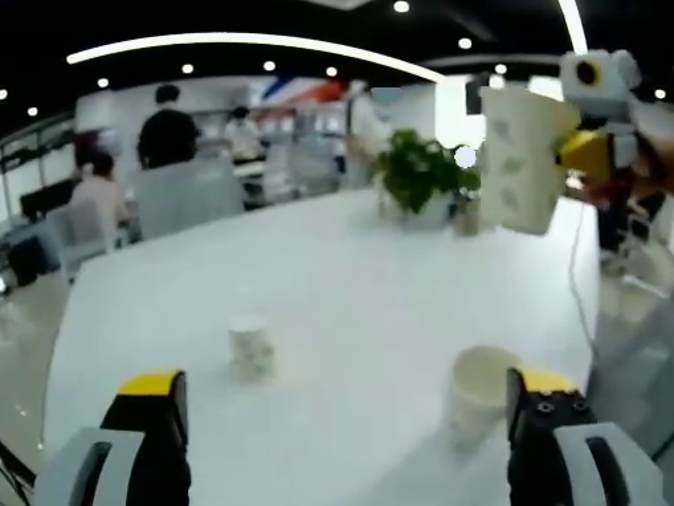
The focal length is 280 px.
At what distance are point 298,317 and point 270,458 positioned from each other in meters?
0.259

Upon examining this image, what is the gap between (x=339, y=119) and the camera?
5501 millimetres

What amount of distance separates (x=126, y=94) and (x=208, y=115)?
5.378ft

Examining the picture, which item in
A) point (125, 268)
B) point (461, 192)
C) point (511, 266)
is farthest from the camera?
point (461, 192)

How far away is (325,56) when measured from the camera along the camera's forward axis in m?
4.947

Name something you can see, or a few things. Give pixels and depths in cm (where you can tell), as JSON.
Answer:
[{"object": "potted plant", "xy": [417, 172], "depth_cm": 76.0}, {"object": "white table", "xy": [339, 258], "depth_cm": 68.1}, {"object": "cable", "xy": [570, 285]}]

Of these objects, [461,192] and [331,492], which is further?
[461,192]

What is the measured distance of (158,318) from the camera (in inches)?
17.74

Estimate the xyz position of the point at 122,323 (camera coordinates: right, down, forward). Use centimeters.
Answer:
(-42.3, 13.9, 42.5)

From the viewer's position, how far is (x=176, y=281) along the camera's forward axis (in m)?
0.591

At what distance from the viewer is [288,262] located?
2.186ft

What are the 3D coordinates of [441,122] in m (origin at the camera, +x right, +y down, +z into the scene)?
(2.283, -2.853, 5.413)

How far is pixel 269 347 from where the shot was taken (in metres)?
0.327

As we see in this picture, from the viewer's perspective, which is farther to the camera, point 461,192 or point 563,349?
point 461,192

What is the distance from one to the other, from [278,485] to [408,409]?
16.7 cm

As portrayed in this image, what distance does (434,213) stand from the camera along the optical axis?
2.793ft

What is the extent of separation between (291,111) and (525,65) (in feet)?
15.489

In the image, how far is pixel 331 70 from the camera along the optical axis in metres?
5.164
